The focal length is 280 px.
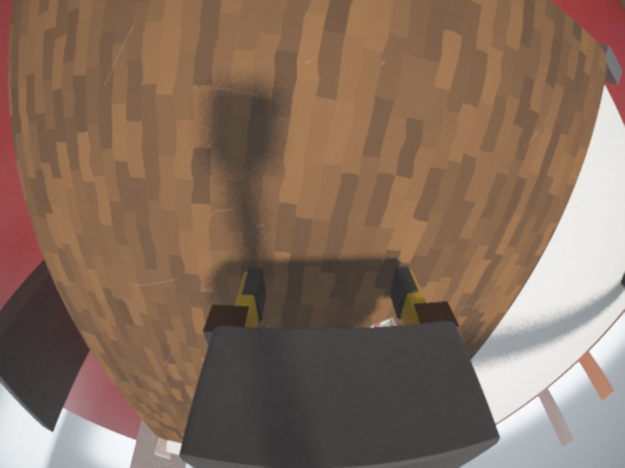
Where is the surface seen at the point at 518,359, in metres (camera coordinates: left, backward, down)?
(-0.271, -0.277, 0.165)

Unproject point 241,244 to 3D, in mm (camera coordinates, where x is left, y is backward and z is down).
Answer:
(41, -160, 6)

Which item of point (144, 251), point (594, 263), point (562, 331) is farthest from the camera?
point (562, 331)

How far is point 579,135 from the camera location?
0.128 meters

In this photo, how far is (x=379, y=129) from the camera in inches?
5.11

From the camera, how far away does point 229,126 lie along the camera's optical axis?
0.125 m

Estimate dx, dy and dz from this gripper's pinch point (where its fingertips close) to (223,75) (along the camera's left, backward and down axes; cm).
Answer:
(5.1, 5.2, -10.2)

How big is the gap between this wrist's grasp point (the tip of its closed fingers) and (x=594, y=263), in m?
0.303

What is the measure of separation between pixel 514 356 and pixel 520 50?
336 mm

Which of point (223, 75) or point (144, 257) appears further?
point (144, 257)

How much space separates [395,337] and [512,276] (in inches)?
6.42

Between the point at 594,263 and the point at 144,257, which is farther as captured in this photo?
the point at 594,263

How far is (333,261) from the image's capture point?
0.558 ft

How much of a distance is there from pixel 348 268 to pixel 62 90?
0.683ft

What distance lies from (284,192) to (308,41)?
7.7cm

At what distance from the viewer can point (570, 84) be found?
110 millimetres

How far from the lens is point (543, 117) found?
0.124m

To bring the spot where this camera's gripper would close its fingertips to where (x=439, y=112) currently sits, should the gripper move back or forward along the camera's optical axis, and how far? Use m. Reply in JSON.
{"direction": "back", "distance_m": 0.038}

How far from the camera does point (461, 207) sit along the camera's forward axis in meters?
0.155

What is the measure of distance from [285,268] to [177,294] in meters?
0.082

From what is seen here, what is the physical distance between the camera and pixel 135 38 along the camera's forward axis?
9.5 cm

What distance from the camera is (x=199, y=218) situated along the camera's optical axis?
150 mm

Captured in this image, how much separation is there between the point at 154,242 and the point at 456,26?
0.209 metres

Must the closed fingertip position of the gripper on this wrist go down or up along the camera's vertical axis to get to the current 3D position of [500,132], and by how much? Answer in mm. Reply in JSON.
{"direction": "up", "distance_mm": 87}

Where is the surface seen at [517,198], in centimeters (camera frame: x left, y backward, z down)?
(-13.6, -15.3, -2.4)

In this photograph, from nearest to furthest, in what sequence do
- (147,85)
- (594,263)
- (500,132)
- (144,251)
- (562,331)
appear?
(147,85) < (500,132) < (144,251) < (594,263) < (562,331)

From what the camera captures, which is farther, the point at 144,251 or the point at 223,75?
the point at 144,251
